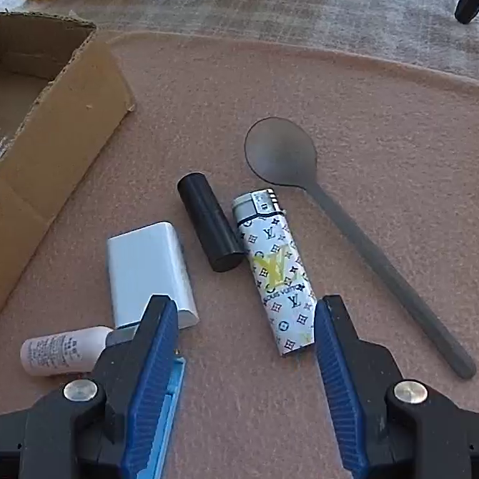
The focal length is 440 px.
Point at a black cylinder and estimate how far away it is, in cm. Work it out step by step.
Position in the image: (211, 223)
Opposite edges: (186, 175), (233, 269)
Span in the image = sqrt((233 - 186)^2 + (269 - 175)^2) = 105 px
Physical span ≈ 5.4 cm
Distance from the camera = focal length * physical span / span in the image = 440 * 5.4 / 105 = 22.6 cm
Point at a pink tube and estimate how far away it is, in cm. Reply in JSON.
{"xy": [64, 352], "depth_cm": 17.7}
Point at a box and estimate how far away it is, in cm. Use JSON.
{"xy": [7, 219], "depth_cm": 20.4}
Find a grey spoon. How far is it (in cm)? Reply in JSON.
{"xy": [339, 223], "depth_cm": 20.8}
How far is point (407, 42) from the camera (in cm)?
27.4
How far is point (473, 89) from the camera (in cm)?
24.0
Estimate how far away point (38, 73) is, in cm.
31.0
